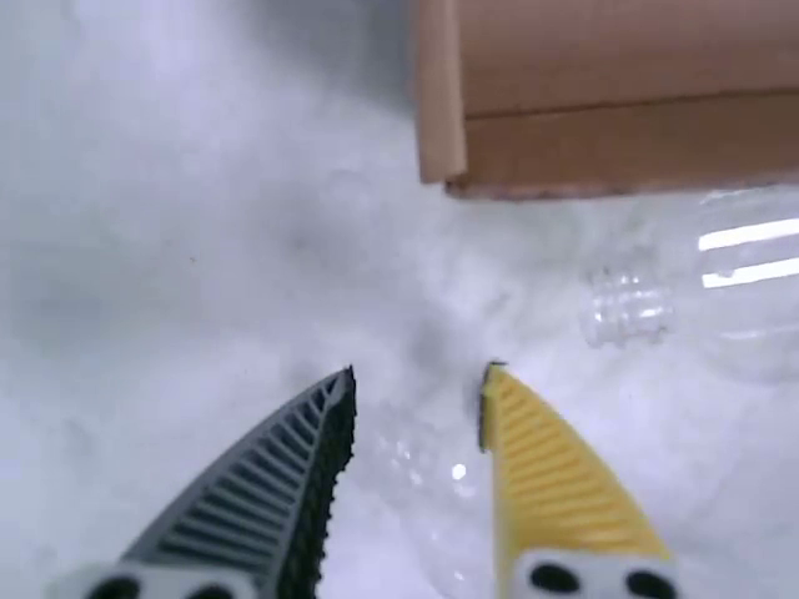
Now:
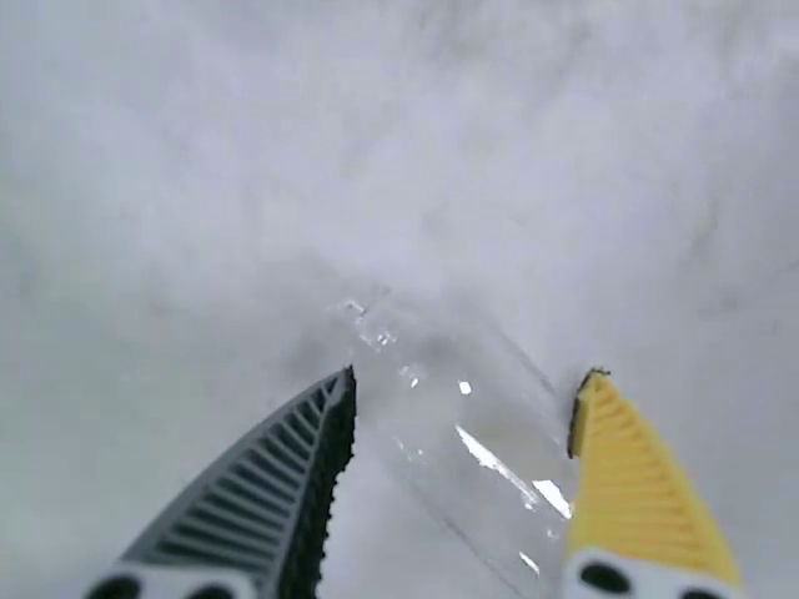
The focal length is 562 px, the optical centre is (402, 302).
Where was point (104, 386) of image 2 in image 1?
hidden
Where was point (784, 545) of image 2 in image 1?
out of view
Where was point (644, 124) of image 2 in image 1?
[690, 407]
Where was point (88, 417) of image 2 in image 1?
hidden
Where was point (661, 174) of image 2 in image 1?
[693, 447]
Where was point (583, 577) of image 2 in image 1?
on the gripper
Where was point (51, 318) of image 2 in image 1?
[106, 493]
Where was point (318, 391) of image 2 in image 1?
on the gripper
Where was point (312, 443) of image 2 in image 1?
on the gripper
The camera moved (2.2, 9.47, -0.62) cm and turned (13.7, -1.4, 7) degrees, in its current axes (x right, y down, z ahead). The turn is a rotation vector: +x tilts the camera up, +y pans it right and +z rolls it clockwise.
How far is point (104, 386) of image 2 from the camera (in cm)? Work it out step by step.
Match in image 1: hidden, so can't triangulate
Depth by eye ≈ 15.1 cm
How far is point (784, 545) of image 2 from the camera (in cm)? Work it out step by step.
Match in image 1: out of view, so can't triangulate
Depth by eye ≈ 15.8 cm
